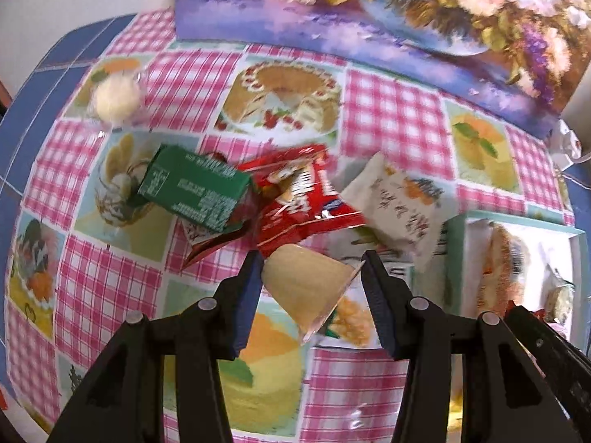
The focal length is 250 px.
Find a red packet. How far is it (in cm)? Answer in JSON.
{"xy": [310, 209], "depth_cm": 16.1}
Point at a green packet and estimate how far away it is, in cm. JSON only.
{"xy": [200, 188], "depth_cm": 14.3}
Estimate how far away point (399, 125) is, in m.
0.245
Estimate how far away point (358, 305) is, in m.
0.150
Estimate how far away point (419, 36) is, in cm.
23.3
